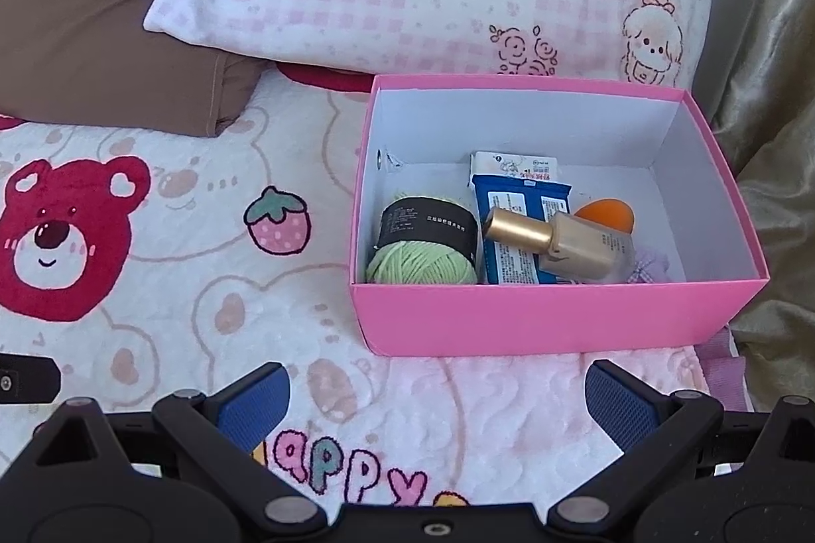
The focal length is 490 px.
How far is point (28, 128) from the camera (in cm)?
50.9
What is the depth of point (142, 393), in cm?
33.4
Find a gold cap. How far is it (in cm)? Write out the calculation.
Location: (509, 229)
Edges: (484, 220), (550, 241)
Apparent size = sqrt((550 - 484)^2 + (241 - 220)^2) = 69 px
Actual size ≈ 4.9 cm
Depth = focal length * actual size / apparent size = 490 * 4.9 / 69 = 34.8 cm
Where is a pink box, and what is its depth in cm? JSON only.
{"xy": [638, 144], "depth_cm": 45.7}
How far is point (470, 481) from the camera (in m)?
0.312
